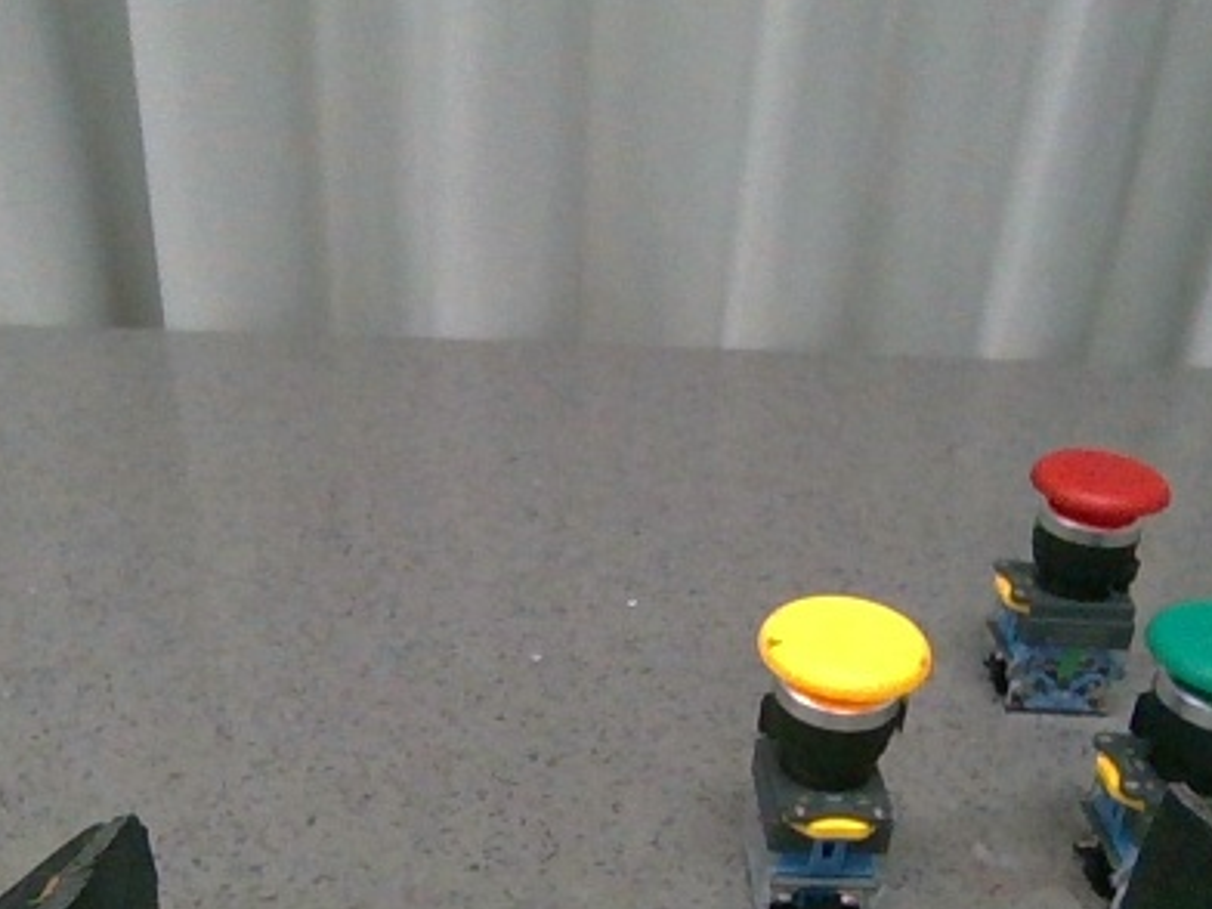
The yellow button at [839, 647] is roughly 0.04 m across.
